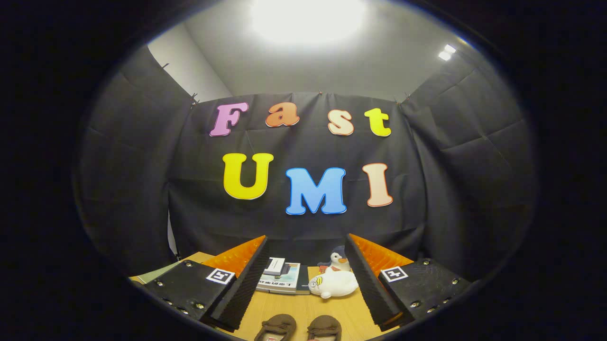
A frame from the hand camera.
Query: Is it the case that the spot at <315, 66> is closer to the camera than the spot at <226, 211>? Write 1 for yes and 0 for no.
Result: 0
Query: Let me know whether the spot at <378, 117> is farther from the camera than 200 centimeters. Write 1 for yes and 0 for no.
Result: 0
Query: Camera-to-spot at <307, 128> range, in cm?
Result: 100.8 centimeters
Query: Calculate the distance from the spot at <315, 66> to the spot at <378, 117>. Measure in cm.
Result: 154.7 centimeters
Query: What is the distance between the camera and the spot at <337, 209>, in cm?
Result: 88.6 centimeters
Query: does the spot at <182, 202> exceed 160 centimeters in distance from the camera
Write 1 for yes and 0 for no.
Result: 0
